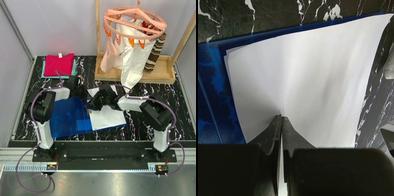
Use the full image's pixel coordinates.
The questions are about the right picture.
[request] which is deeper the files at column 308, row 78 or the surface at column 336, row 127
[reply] surface at column 336, row 127
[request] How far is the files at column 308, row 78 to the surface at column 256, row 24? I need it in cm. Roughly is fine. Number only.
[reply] 7
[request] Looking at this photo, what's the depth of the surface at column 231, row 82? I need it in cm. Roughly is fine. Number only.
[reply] 11
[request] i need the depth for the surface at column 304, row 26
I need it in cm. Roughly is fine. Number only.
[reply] 13
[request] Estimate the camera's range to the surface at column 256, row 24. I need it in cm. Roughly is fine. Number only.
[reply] 10
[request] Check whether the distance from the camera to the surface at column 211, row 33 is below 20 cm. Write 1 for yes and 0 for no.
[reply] 1
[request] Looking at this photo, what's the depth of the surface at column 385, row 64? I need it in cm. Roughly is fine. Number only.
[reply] 30
